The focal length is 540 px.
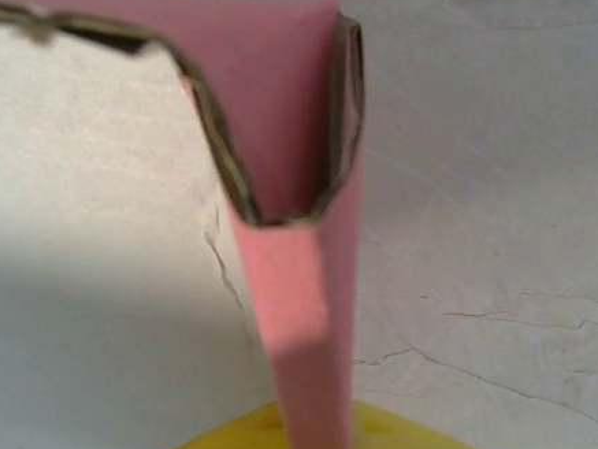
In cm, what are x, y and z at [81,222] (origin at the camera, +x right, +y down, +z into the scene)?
(-6.4, -0.1, 15.9)

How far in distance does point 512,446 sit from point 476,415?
0.057 ft

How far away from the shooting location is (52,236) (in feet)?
0.52

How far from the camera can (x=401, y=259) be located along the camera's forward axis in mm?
175

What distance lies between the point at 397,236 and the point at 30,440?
129 millimetres

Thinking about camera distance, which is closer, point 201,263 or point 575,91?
point 201,263

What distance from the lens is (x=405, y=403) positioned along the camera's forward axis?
17.6 centimetres

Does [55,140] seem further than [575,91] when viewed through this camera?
No

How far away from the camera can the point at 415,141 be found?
0.18 metres

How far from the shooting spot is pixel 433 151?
17.7 centimetres

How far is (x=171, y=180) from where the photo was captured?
0.517 feet

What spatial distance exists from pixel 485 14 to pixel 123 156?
12.6 centimetres

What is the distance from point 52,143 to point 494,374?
0.16m

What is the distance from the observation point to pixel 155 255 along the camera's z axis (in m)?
0.16

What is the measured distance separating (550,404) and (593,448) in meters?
0.02

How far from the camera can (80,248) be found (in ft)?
0.52

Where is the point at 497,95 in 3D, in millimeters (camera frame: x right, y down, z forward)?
(67, -44, 179)

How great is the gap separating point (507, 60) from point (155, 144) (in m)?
0.12

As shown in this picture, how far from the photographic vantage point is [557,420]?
0.18m

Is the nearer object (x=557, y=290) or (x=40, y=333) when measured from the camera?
(x=40, y=333)

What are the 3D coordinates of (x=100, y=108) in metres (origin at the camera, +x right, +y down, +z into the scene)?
(-0.057, -0.033, 0.155)
